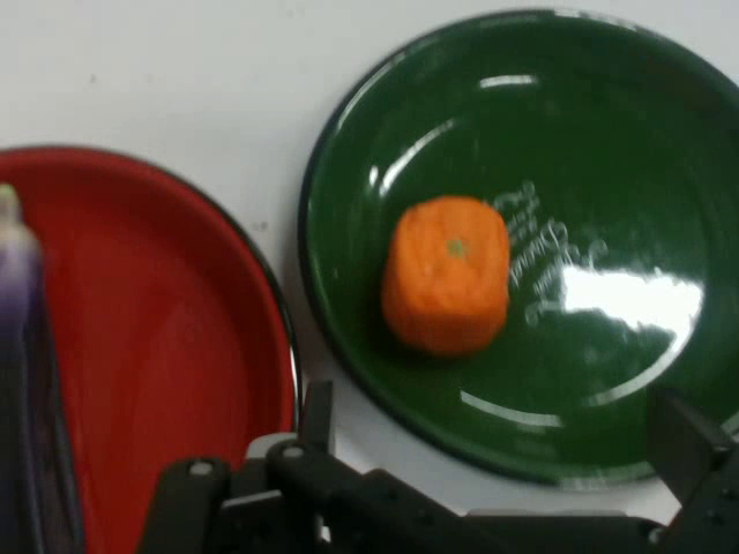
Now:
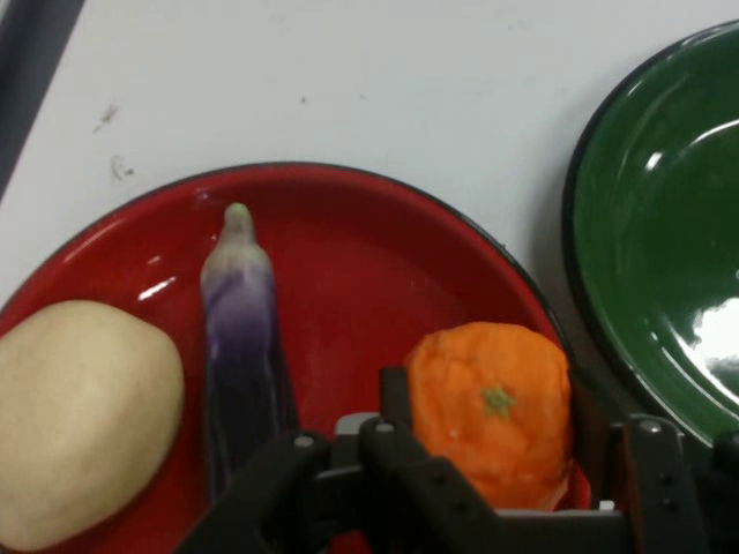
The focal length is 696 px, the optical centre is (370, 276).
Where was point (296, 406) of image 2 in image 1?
[56, 375]
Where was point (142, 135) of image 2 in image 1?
out of view
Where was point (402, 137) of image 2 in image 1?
[184, 121]
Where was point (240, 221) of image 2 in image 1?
[6, 202]
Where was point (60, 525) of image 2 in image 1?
out of view
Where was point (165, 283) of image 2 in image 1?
out of view
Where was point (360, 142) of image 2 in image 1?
[144, 124]
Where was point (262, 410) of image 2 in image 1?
[12, 380]
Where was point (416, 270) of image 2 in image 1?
[179, 250]
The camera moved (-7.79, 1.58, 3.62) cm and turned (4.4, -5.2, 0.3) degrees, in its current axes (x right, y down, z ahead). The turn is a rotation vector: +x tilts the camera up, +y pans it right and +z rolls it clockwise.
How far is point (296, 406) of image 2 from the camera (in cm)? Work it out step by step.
Match in image 1: (56, 375)
Lens distortion: small
With the camera's turn undone = (56, 375) rotated by (-4.4, 5.2, -0.3) degrees = (126, 427)
Disparity in x = 126 - 296 = -170 px
Pixels from centre = 126 - 370 = -244 px
Depth = (focal length × move right - pixels from centre × move ahead) / disparity = (696 × (-7.79) - (-244) × 3.62) / (-170) = (-5421.84 - (-883.28)) / (-170) = -4538.56 / (-170) = 26.7 cm
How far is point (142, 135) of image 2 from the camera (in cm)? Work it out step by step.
Match in image 1: out of view, so can't triangulate
Depth ≈ 35.0 cm
